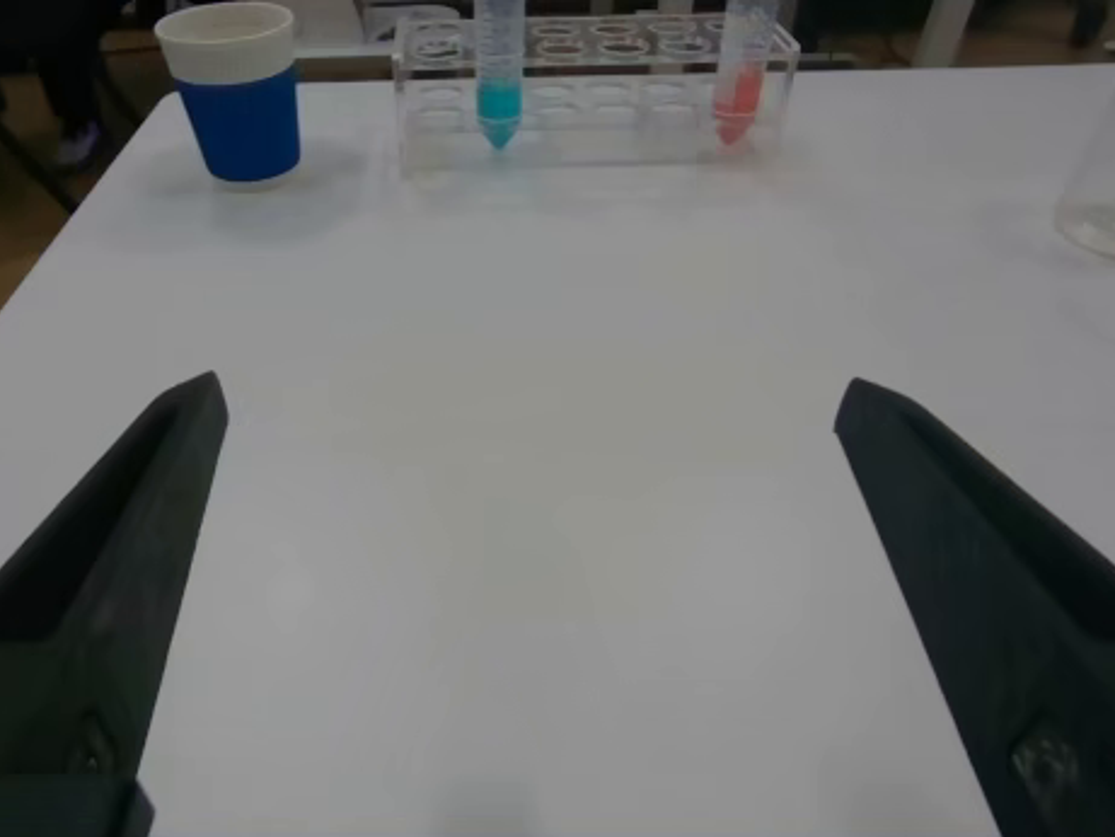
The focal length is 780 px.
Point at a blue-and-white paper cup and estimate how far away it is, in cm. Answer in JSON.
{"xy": [238, 122], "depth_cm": 45.0}
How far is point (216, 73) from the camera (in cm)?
42.9
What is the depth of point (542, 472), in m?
0.31
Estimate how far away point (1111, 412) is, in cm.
32.6
